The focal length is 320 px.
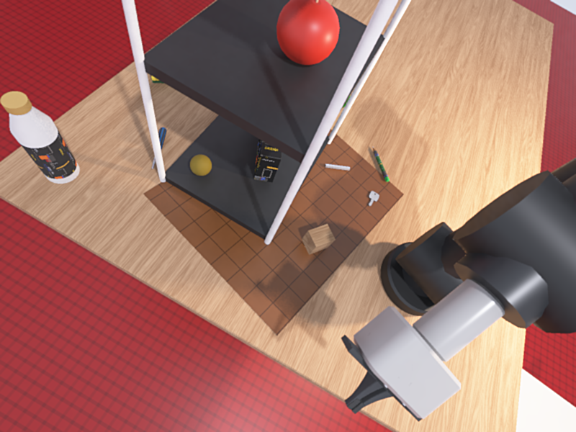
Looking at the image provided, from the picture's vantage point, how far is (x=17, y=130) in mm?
451

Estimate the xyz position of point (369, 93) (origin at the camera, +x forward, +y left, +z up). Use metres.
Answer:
(0.869, -0.220, 0.331)

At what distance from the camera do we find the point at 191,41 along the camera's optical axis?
410 millimetres

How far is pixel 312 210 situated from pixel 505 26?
121.1 cm

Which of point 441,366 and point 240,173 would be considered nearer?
point 441,366

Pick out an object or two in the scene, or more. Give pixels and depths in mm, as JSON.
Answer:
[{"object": "ball", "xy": [200, 165], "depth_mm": 587}, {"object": "block", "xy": [318, 239], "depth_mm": 589}, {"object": "bottle", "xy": [39, 138], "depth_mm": 466}, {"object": "pen", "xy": [381, 165], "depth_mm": 754}]

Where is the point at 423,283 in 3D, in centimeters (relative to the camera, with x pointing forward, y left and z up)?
(54.8, -23.1, -11.5)

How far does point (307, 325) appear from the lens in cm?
56.2

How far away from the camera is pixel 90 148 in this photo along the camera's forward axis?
0.608m

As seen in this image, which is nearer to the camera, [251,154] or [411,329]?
[411,329]

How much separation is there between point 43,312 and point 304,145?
129.9 cm

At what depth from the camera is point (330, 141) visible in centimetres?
74.7

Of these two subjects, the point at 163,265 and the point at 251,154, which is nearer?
the point at 163,265

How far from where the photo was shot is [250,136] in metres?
0.689

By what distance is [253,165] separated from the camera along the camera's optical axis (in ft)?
2.161

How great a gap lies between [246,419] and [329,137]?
1069 mm

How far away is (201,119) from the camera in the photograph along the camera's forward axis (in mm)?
699

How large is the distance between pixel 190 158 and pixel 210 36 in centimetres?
25.8
